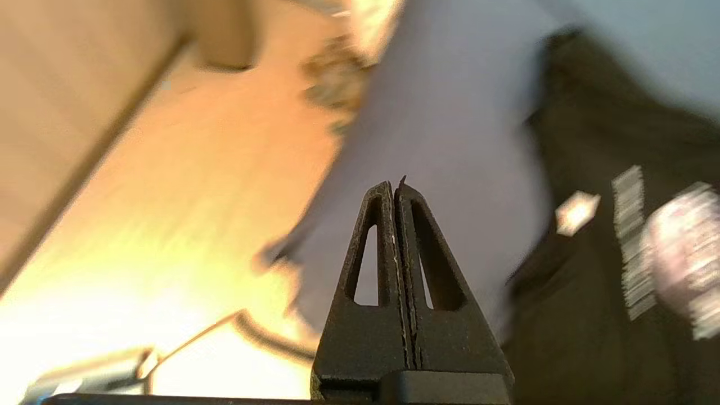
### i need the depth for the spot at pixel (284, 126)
127.7 cm

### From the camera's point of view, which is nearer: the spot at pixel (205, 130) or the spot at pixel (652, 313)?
the spot at pixel (652, 313)

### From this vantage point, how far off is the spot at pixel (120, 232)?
110.4 cm

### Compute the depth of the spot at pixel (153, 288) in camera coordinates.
104.1 cm

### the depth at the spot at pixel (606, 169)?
41.1 cm

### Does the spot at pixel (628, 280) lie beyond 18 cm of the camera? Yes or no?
yes

